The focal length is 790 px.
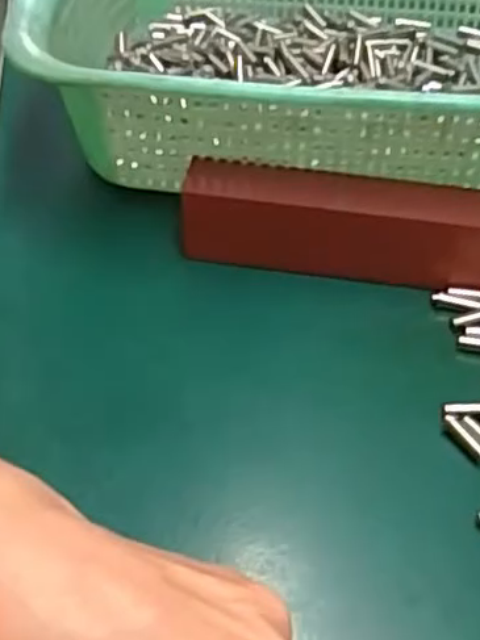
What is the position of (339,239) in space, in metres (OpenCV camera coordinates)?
(0.043, -0.034, 0.335)

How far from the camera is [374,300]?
13.41 inches

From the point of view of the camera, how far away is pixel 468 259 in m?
0.34

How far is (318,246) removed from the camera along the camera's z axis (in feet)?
1.11

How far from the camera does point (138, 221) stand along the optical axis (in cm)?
37.3

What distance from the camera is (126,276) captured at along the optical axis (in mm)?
357

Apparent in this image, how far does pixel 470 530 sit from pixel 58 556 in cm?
14.7

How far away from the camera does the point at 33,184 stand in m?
0.38

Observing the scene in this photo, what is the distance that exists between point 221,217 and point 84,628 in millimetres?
198

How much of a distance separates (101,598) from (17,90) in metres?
0.28

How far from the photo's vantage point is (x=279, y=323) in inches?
13.39

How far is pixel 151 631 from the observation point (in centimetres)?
17.6

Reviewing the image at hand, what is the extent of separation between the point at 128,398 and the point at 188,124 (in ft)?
0.51

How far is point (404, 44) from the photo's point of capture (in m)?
0.47

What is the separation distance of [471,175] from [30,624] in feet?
0.84

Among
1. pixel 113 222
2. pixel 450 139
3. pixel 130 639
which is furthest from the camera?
pixel 113 222

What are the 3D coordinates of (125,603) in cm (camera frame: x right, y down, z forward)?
(-2.6, 6.4, 18.0)

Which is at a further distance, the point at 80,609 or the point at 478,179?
the point at 478,179

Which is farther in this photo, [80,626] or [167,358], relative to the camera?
[167,358]

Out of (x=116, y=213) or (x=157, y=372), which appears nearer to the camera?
(x=157, y=372)

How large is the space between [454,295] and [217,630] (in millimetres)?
202

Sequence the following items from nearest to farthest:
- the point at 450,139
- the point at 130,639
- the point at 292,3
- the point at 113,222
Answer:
the point at 130,639 < the point at 450,139 < the point at 113,222 < the point at 292,3

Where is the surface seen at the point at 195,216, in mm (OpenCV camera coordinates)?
(-19, -44, 338)
